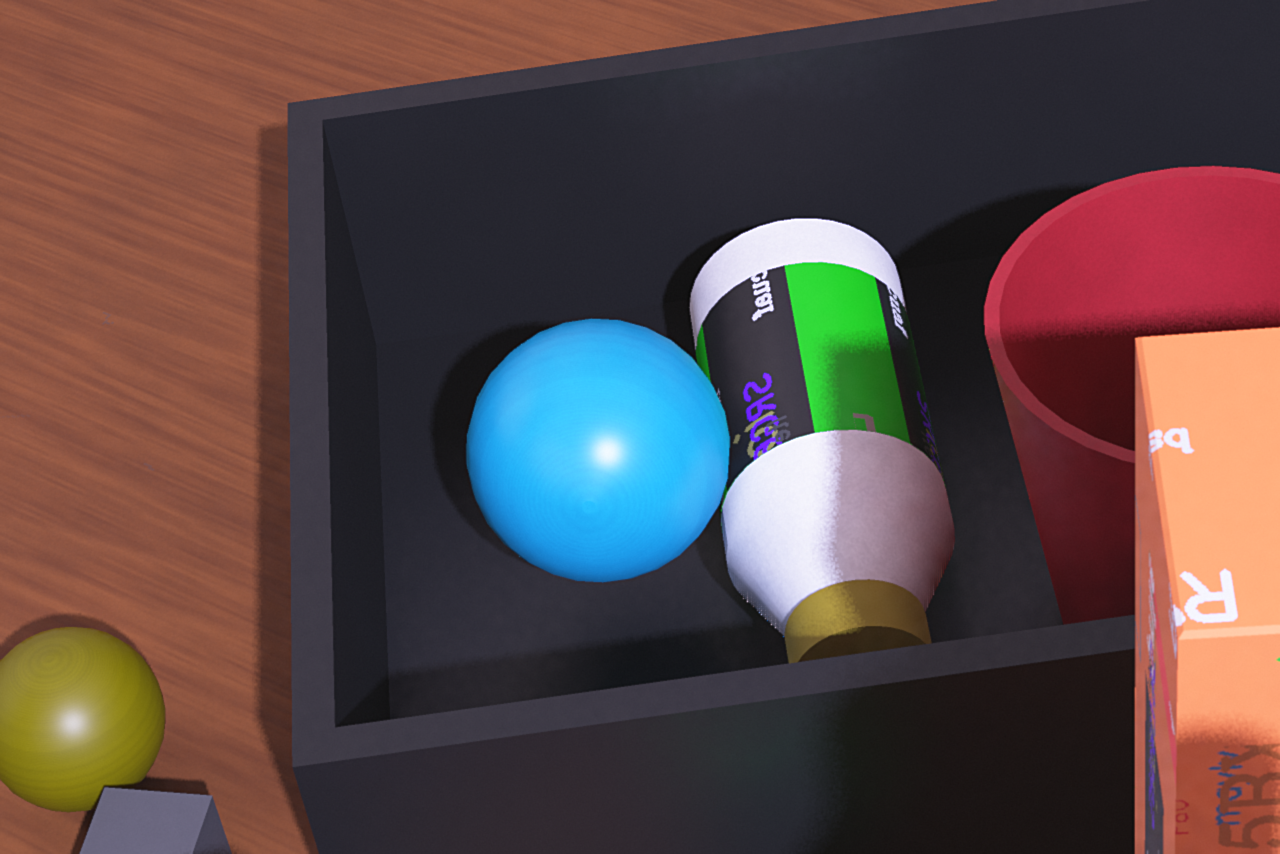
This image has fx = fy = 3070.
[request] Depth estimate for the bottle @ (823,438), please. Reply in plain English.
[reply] From the viewpoint of this photo, the bottle @ (823,438) is 0.651 m away.
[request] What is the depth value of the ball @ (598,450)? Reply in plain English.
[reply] The depth at the ball @ (598,450) is 0.633 m.
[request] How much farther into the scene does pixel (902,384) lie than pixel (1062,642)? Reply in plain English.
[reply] From the camera, pixel (902,384) is more distant than pixel (1062,642) by 0.098 m.
